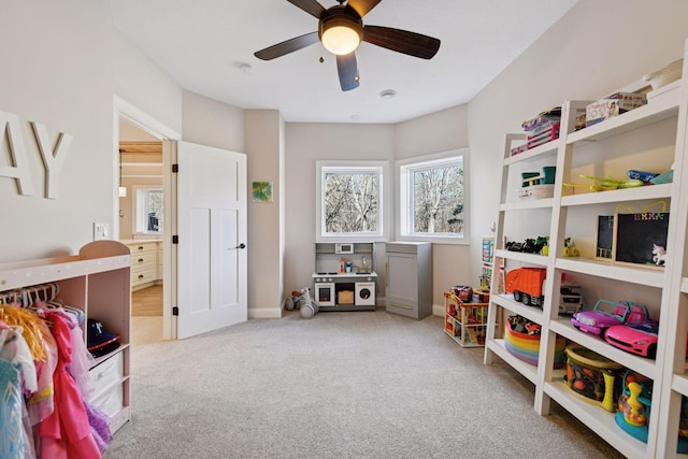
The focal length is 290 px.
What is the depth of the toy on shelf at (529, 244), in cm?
214.3
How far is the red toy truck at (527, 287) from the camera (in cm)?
208.4
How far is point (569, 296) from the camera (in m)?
1.88
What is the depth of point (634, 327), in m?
1.37
